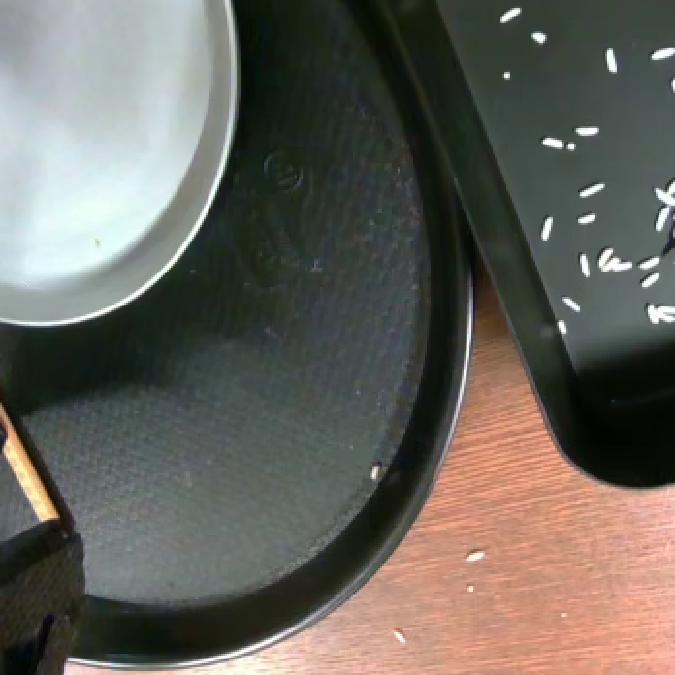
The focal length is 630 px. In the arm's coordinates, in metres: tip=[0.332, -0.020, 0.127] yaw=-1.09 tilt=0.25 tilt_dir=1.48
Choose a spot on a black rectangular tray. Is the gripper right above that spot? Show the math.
Black rectangular tray: pixel (658, 421)
Where the gripper would land: (457, 332)
Offset right in the picture: about 0.066 m
Offset up in the picture: about -0.030 m
Picture right, in the arm's axes = (cos(yaw), sin(yaw)) = (cos(-1.09), sin(-1.09)) = (0.462, -0.887)
Picture up, in the arm's axes = (-sin(yaw), cos(yaw)) = (0.887, 0.462)
Move = offset right * picture right + offset up * picture up = 0.066 * (0.462, -0.887) + (-0.030) * (0.887, 0.462) = (0.004, -0.072) m
Goal = tip + move = (0.332, -0.020) + (0.004, -0.072) = (0.336, -0.092) m
Distance to move = sqrt(0.004^2 + (-0.072)^2) = 0.072 m
Lined up (within 0.02 m)? 0.072 >= 0.02, so no
